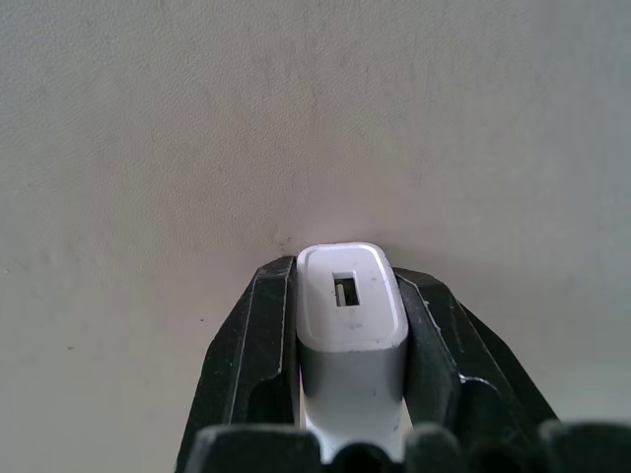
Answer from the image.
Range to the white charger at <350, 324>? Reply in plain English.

The image puts the white charger at <350, 324> at a depth of 7.8 cm.

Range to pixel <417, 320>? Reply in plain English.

The image puts pixel <417, 320> at a depth of 7.6 cm.

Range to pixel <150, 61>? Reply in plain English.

The image puts pixel <150, 61> at a depth of 7.9 cm.

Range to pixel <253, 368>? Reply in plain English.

The image puts pixel <253, 368> at a depth of 6.1 cm.

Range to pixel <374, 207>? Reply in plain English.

The image puts pixel <374, 207> at a depth of 10.0 cm.

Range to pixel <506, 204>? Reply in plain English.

The image puts pixel <506, 204> at a depth of 10.3 cm.

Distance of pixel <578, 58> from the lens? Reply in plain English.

Pixel <578, 58> sits 8.7 cm from the camera.

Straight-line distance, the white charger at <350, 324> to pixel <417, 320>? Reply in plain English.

Between the white charger at <350, 324> and pixel <417, 320>, the distance is 1.3 cm.

